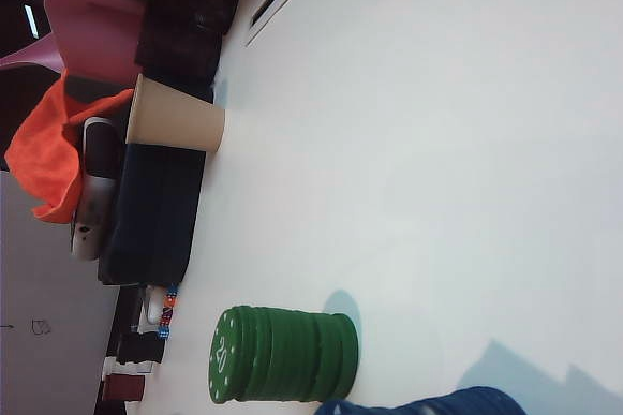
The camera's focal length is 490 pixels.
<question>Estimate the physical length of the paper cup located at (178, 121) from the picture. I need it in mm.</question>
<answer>I'd guess 93 millimeters.</answer>
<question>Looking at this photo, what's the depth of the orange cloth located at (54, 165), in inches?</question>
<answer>Around 23.5 inches.</answer>
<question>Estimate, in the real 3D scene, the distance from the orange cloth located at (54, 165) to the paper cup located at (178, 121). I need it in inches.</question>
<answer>Roughly 7.8 inches in a straight line.</answer>
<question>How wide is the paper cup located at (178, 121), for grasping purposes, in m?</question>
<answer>I'd estimate 0.058 meters.</answer>
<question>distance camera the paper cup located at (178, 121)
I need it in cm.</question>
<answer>It's 51.6 centimeters away.</answer>
